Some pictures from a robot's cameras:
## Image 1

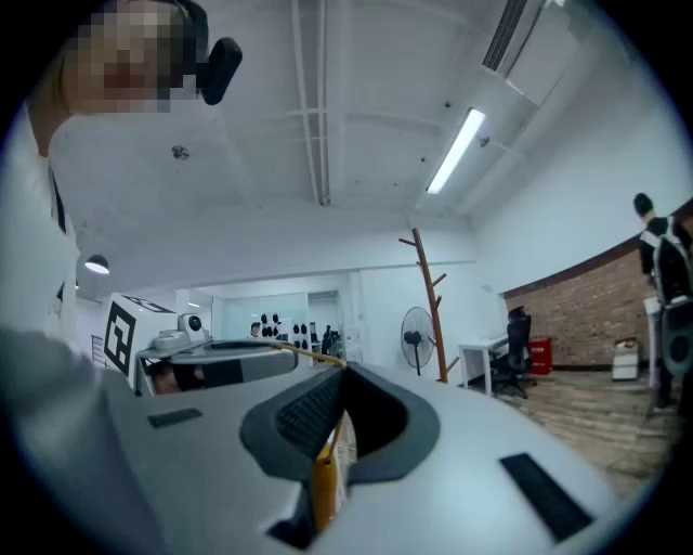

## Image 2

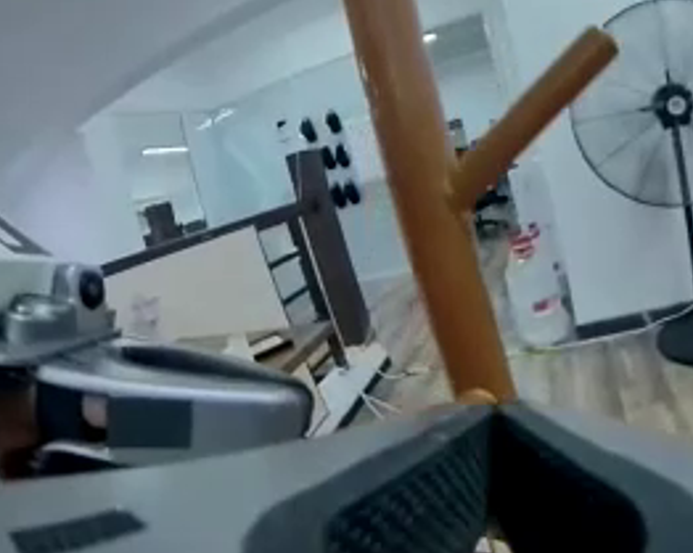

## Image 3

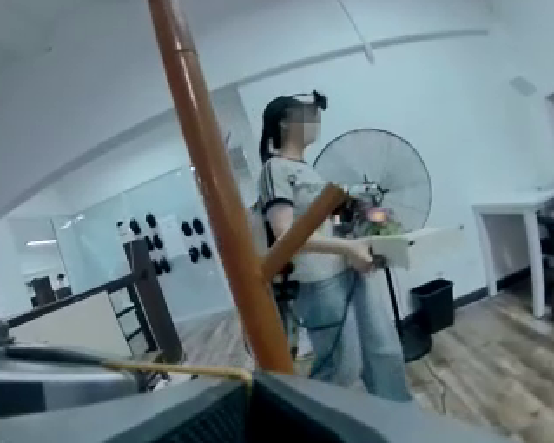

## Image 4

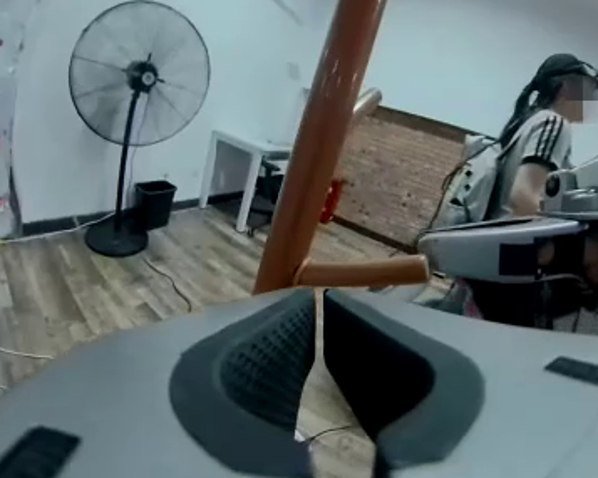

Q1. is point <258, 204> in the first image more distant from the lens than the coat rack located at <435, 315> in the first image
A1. yes

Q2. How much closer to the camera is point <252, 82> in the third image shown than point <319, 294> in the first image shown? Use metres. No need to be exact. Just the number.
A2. 2.6

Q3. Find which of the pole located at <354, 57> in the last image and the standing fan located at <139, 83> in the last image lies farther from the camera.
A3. standing fan

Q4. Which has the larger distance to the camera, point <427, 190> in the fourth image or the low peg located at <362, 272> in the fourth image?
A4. point <427, 190> in the fourth image

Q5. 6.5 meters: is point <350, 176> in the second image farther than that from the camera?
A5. no

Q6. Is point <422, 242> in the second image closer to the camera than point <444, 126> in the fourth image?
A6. yes

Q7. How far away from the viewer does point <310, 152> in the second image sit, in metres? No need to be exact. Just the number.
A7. 2.2

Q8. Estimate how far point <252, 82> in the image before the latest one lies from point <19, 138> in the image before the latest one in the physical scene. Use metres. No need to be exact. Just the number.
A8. 2.4

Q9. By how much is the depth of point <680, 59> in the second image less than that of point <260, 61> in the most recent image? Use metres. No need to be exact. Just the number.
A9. 1.1

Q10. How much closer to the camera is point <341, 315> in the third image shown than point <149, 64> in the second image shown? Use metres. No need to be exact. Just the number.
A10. 1.6

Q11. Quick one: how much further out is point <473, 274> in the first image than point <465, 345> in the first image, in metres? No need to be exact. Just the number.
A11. 0.5

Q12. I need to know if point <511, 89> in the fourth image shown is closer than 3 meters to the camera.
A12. yes

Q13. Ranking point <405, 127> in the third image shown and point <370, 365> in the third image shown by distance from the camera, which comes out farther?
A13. point <405, 127> in the third image shown

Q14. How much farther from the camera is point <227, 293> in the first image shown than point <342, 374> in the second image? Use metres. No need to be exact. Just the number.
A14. 1.8

